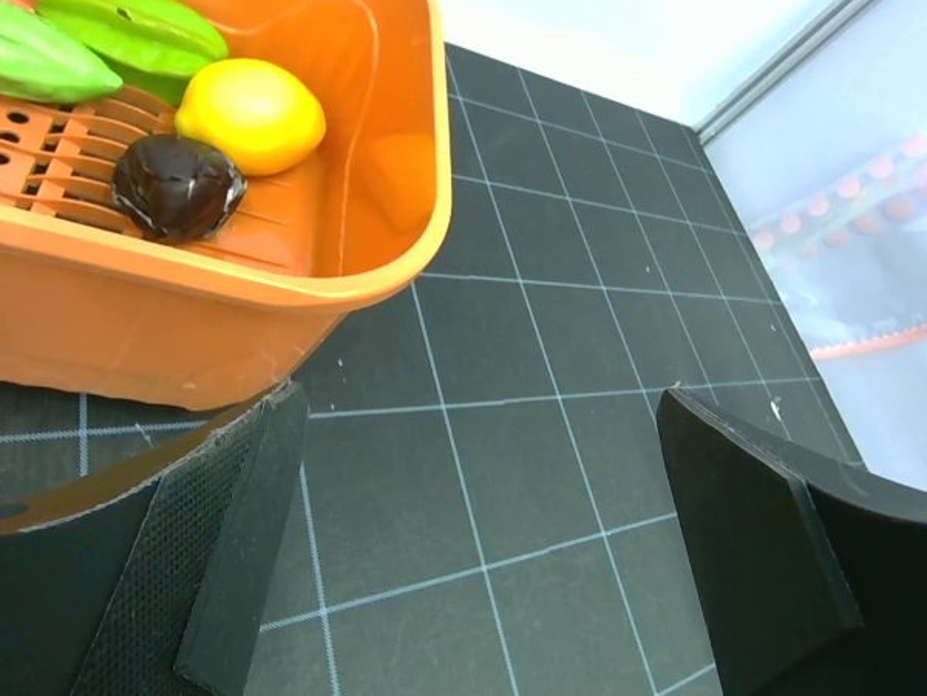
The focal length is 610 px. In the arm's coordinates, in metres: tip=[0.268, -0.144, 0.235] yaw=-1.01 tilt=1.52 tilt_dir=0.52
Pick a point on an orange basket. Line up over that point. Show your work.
Orange basket: pixel (196, 325)
Where the gripper would land: (249, 588)
Offset right in the picture ≈ -0.064 m
Offset up in the picture ≈ 0.060 m
Picture right, in the arm's axes = (cos(yaw), sin(yaw)) = (cos(-1.01), sin(-1.01)) = (0.532, -0.847)
Picture up, in the arm's axes = (-sin(yaw), cos(yaw)) = (0.847, 0.532)
Move = offset right · picture right + offset up · picture up = -0.064 · (0.532, -0.847) + 0.060 · (0.847, 0.532) = (0.017, 0.086) m
New position = tip + move = (0.268, -0.144) + (0.017, 0.086) = (0.285, -0.058) m
Distance to move = √(0.017² + 0.086²) = 0.088 m
Lined up before the move (within 0.02 m)? 0.088 ≥ 0.02, so no
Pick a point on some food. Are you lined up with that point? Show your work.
Food: pixel (244, 107)
Where the gripper would land: (249, 588)
Offset right in the picture ≈ -0.077 m
Offset up in the picture ≈ 0.233 m
Picture right, in the arm's axes = (cos(yaw), sin(yaw)) = (cos(-1.01), sin(-1.01)) = (0.532, -0.847)
Picture up, in the arm's axes = (-sin(yaw), cos(yaw)) = (0.847, 0.532)
Move = offset right · picture right + offset up · picture up = -0.077 · (0.532, -0.847) + 0.233 · (0.847, 0.532) = (0.156, 0.189) m
New position = tip + move = (0.268, -0.144) + (0.156, 0.189) = (0.424, 0.045) m
Distance to move = √(0.156² + 0.189²) = 0.245 m
Lined up (within 0.02 m)? 0.245 ≥ 0.02, so no
